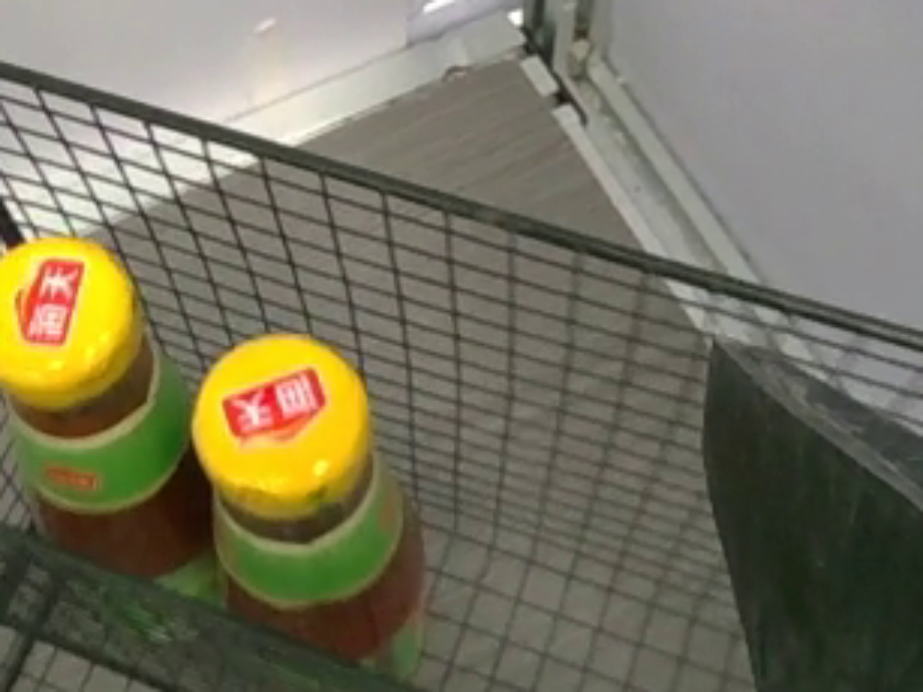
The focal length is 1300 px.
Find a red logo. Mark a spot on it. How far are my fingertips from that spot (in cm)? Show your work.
Where the fingertips would meet: pixel (323, 365), depth: about 14.9 cm
Red logo: pixel (266, 410), depth: about 24.1 cm
Ahead = object depth - fingertip depth = 24.1 - 14.9 = 9.2 cm
Right of the fingertips: about -1.3 cm
Down from the fingertips: about 1.9 cm
Straight-line distance = sqrt(ahead^2 + right^2 + down^2) = sqrt(9.2^2 + (-1.3)^2 + 1.9^2) = 9.5 cm
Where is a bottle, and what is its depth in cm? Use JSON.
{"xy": [320, 531], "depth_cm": 25.4}
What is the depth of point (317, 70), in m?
0.571
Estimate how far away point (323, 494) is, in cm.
24.1
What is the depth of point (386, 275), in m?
0.525
